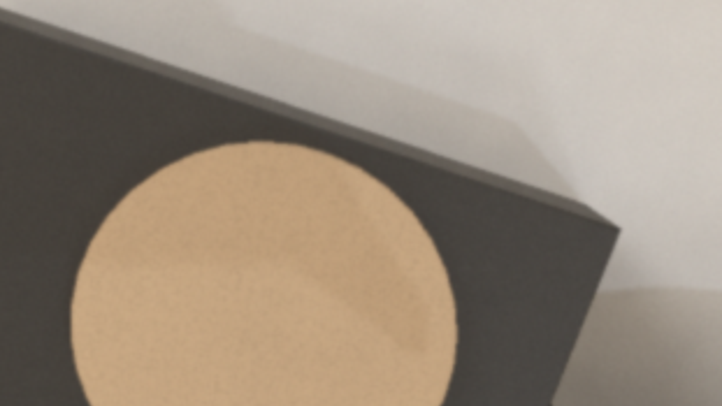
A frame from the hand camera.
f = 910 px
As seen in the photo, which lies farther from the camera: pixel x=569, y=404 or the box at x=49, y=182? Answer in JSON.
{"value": "pixel x=569, y=404"}

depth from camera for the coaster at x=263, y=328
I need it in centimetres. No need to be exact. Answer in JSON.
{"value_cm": 21}

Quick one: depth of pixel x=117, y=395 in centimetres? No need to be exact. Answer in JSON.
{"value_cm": 21}

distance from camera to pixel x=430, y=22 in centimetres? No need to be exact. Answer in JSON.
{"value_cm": 23}

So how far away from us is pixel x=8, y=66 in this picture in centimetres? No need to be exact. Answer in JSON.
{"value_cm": 20}

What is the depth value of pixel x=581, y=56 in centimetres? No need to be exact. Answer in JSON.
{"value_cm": 24}

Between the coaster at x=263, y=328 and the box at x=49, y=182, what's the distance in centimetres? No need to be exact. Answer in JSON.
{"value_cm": 6}

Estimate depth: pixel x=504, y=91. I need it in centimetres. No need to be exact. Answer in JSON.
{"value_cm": 24}

